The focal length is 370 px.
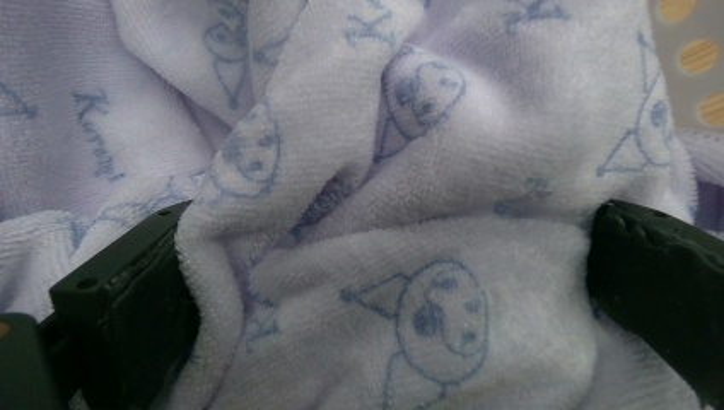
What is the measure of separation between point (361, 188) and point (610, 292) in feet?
0.20

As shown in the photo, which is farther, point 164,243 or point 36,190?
point 36,190

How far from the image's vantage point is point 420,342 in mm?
73

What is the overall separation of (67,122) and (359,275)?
0.301 feet

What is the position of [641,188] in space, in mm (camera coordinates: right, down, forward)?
(61, -4, 80)

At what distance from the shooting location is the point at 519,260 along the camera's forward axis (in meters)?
0.08

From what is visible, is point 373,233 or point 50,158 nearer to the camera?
point 373,233

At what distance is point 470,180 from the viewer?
71 mm

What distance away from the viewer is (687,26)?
0.533 feet

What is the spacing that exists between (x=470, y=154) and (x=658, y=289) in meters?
0.04

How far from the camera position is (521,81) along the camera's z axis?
0.240 feet

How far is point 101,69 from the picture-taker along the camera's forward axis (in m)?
0.10

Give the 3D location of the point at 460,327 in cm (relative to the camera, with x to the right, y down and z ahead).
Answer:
(1.9, 2.4, 7.3)

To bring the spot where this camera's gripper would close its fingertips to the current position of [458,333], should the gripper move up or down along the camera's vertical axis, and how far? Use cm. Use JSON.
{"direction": "down", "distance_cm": 2.3}

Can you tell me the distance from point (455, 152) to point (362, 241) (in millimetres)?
25

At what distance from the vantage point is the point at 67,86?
100 mm

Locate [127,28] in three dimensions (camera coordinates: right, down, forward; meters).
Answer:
(-0.064, -0.048, 0.100)

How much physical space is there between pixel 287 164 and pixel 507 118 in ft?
0.14

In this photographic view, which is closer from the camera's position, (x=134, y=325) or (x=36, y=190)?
(x=134, y=325)

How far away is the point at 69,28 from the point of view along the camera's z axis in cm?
9.9

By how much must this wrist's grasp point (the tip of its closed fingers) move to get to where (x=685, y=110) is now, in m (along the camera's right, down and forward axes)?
(0.129, -0.043, 0.046)

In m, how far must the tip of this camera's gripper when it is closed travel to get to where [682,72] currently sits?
0.15

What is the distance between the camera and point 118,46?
10.4 centimetres

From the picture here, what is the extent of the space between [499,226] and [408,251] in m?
0.02

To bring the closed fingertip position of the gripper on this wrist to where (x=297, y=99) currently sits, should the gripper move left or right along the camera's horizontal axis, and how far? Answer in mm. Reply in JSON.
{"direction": "left", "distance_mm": 22}
